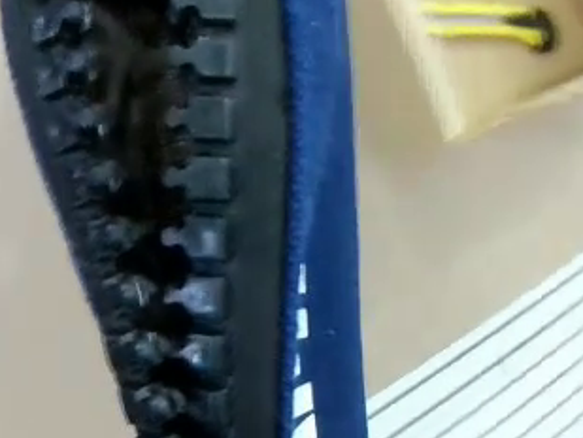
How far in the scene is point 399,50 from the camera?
0.395 m

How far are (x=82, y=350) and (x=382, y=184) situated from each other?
227 millimetres

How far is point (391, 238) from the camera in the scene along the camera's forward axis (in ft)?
1.544

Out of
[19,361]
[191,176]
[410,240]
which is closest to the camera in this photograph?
[191,176]

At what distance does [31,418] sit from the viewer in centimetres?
37.8

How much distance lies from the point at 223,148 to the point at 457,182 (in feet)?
1.416

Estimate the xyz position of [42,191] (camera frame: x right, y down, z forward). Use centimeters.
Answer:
(-14.6, -1.9, 38.7)

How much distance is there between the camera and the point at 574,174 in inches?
21.11

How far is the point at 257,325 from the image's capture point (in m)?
0.085

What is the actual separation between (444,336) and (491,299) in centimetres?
5.0

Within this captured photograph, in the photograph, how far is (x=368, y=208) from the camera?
46.5 centimetres

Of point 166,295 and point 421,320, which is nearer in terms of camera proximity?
point 166,295

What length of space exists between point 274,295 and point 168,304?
0.013m

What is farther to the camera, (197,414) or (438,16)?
(438,16)

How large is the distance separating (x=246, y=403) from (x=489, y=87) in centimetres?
46.6

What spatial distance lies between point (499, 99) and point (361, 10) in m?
0.156

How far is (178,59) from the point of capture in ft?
0.263

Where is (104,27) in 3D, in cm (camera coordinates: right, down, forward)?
(-2.2, -2.4, 8.0)

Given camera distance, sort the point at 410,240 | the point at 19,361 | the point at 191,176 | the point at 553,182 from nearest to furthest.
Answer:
1. the point at 191,176
2. the point at 19,361
3. the point at 410,240
4. the point at 553,182

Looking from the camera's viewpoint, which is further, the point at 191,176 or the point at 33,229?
the point at 33,229

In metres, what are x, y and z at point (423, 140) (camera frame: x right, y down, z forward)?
(0.081, -0.049, 0.417)

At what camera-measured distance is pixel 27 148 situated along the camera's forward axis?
38.4 cm

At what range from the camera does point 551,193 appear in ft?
1.726
